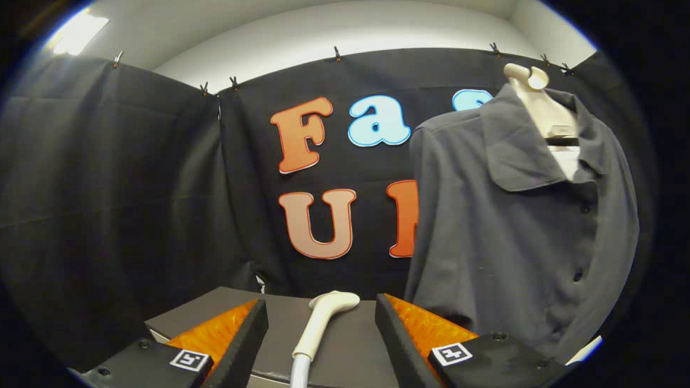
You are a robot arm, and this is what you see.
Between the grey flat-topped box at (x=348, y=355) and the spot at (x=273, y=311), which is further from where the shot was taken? the spot at (x=273, y=311)
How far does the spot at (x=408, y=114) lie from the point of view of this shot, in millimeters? about 847 mm
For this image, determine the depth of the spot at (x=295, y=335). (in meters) about 0.336 m
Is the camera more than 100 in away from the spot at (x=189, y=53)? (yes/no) no
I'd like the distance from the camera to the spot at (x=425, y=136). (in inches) about 10.9 in
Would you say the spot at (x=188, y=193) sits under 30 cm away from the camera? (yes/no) no
